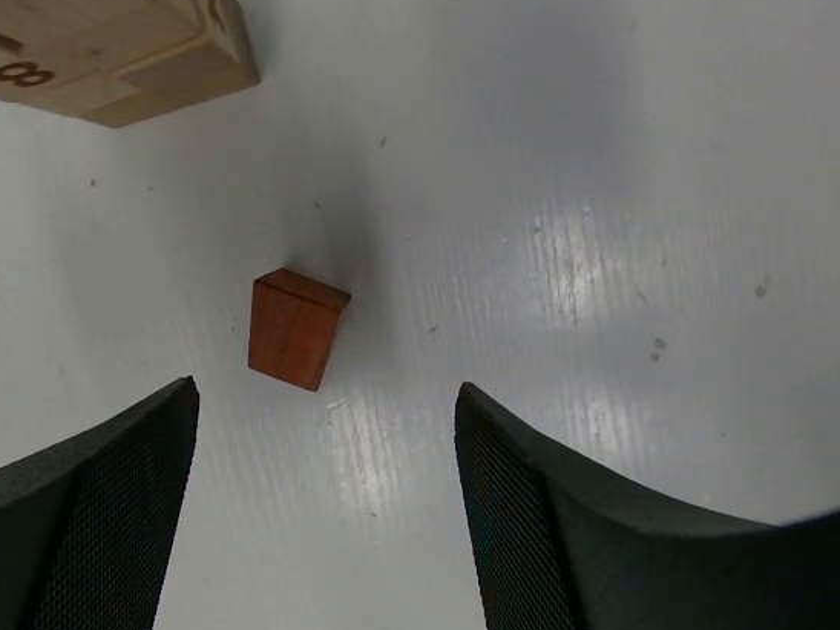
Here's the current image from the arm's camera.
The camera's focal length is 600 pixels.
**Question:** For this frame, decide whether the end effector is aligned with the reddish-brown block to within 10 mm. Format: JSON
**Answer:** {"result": false}

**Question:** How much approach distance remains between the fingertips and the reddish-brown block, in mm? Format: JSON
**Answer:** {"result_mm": 45}

